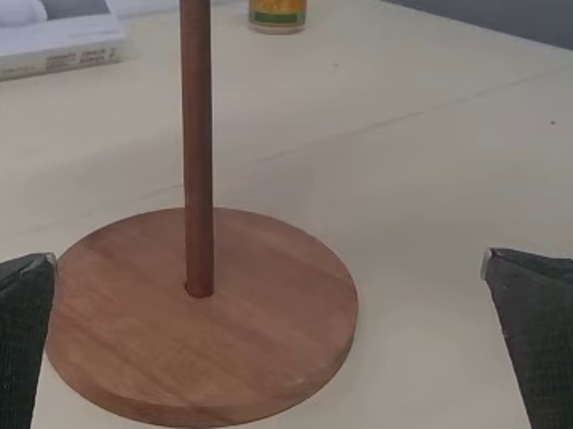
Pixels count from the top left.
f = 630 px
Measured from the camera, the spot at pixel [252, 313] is 261 millimeters away.
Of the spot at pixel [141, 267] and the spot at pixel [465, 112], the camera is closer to the spot at pixel [141, 267].
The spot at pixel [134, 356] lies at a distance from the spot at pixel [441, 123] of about 338 millimeters.
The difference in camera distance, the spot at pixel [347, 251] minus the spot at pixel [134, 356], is 95 millimeters.
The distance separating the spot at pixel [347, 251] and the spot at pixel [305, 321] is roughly 76 millimeters.
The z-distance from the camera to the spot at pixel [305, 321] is 260 millimeters.
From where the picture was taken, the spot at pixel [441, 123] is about 496 millimeters away.
